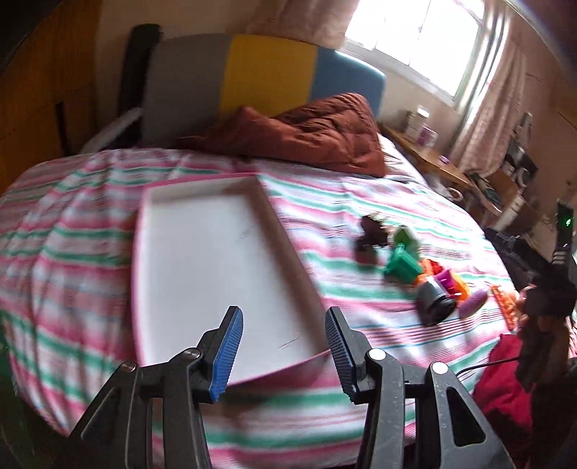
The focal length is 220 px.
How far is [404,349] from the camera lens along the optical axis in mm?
238

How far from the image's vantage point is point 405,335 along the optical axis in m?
0.26

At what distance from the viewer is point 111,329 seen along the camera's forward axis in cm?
17.4

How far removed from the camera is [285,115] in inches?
25.15

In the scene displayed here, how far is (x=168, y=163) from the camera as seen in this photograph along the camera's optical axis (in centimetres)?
38.5

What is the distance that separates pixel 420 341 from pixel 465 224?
22.07 inches

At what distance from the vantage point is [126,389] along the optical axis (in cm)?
5.0

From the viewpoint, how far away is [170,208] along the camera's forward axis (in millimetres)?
304

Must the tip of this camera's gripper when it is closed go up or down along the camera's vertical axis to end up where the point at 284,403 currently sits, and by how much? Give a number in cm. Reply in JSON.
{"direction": "down", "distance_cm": 10.9}

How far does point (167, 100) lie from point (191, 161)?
0.66 meters

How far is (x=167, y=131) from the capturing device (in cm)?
80.4

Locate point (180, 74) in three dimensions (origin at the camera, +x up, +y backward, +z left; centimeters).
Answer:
(76.3, -64.4, 44.5)

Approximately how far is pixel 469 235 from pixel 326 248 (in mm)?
548

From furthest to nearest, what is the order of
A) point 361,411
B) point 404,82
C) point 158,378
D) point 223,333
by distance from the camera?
point 404,82 → point 361,411 → point 223,333 → point 158,378

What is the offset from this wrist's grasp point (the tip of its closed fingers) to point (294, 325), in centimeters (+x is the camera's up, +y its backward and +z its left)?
(-4.4, -10.2, -1.2)

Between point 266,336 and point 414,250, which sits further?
point 414,250

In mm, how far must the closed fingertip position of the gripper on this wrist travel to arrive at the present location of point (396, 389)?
85

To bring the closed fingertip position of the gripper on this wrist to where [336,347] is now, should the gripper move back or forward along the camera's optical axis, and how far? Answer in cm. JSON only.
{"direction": "back", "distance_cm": 3.9}

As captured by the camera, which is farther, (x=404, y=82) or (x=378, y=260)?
(x=404, y=82)

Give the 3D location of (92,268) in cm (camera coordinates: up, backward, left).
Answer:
(-2.2, -21.6, 25.7)

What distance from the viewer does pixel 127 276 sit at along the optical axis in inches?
8.74

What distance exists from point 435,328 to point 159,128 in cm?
117.5

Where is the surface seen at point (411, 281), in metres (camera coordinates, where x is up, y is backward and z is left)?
(-0.047, -0.317, -0.208)

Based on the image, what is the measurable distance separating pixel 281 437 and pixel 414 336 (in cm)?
21.9

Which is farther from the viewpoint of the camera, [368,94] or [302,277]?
[368,94]

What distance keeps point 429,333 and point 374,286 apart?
0.12 metres

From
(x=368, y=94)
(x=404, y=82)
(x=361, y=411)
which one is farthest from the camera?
(x=404, y=82)
